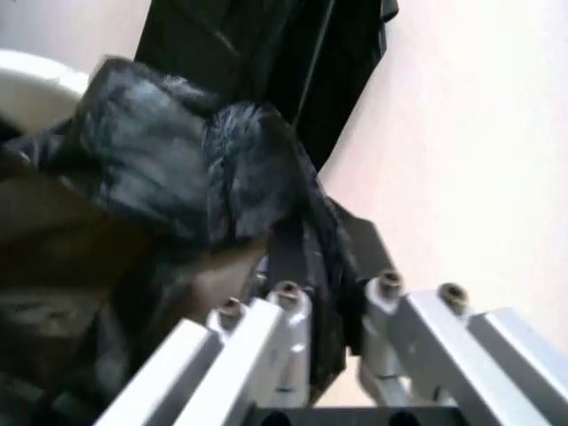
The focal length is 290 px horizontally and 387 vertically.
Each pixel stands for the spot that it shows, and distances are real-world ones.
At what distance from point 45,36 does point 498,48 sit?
742 mm

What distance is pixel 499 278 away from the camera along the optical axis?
346mm

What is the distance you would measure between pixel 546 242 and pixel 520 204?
42 mm

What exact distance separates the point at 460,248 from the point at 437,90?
5.79 inches

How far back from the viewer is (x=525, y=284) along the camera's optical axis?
33.8 cm

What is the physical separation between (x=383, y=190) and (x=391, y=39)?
0.459 feet

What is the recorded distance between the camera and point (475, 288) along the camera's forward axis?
0.357 meters

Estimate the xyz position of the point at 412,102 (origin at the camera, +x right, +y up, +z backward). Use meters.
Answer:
(0.160, 0.104, -0.354)

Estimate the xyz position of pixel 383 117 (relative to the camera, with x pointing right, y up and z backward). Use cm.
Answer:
(13.0, 9.3, -36.8)

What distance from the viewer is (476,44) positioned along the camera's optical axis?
1.066 feet

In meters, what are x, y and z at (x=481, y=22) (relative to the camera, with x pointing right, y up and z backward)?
(0.223, 0.161, -0.320)

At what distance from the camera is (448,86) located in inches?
13.36

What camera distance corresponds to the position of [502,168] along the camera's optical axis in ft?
1.087

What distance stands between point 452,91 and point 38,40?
2.375 feet

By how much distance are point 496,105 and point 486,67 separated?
34mm

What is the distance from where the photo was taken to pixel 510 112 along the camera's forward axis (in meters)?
0.322

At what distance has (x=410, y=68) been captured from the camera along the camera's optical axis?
1.150 ft

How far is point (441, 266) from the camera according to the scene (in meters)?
0.366
